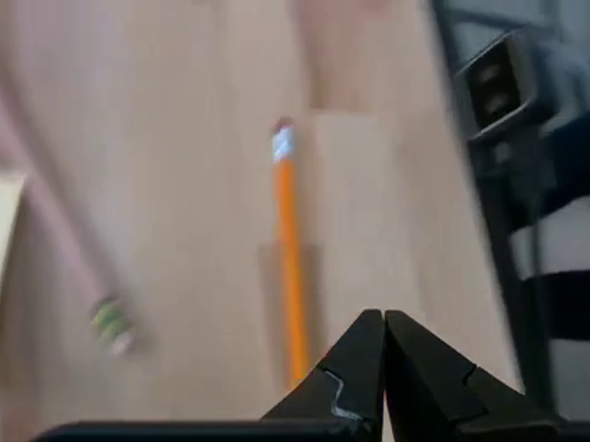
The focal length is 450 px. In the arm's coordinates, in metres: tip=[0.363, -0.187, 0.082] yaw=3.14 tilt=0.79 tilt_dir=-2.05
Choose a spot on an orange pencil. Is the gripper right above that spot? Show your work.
Orange pencil: at (289, 272)
Where the gripper would land: (280, 367)
Error right in the image ≈ 0.001 m
Error up in the image ≈ 0.041 m
Image right, in the arm's axes = (cos(yaw), sin(yaw)) = (cos(3.14), sin(3.14)) = (-1.000, 0.002)
Image up, in the arm's axes = (-sin(yaw), cos(yaw)) = (-0.002, -1.000)
Move = error right × image right + error up × image up = 0.001 × (-1.000, 0.002) + 0.041 × (-0.002, -1.000) = (-0.001, -0.041) m
Target = tip + move = (0.363, -0.187) + (-0.001, -0.041) = (0.362, -0.228) m
Length of the move = √((-0.001)² + (-0.041)²) = 0.041 m
Lined up (within 0.02 m)? 0.041 ≥ 0.02, so no
